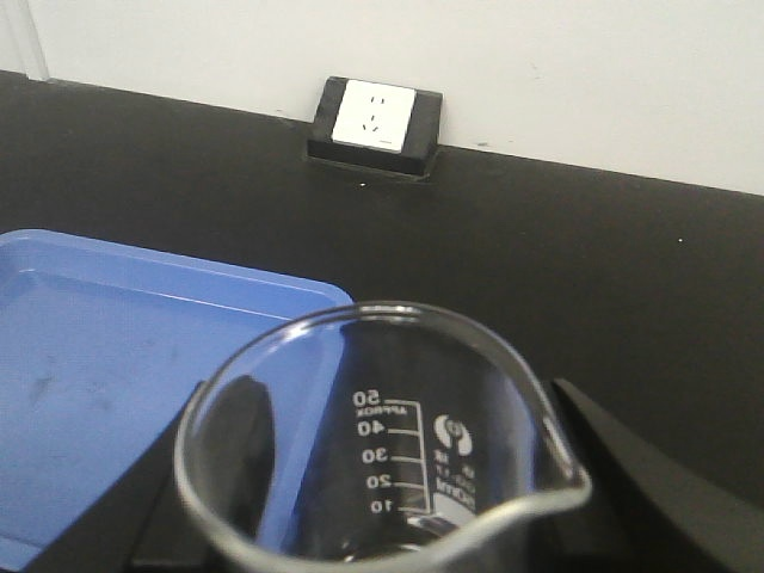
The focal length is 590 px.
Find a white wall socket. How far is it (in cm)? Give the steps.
Position in the image: (375, 110)
Edge pixels: (340, 109), (409, 121)
Apparent size = sqrt((409 - 340)^2 + (121 - 109)^2) = 70 px
True size ≈ 8.6 cm
Depth = focal length * true size / apparent size = 590 * 8.6 / 70 = 72.5 cm
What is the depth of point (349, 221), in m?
0.620
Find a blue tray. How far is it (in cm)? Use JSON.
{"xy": [112, 328], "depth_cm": 48.0}
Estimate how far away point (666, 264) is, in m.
0.593
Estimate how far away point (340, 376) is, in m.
0.118
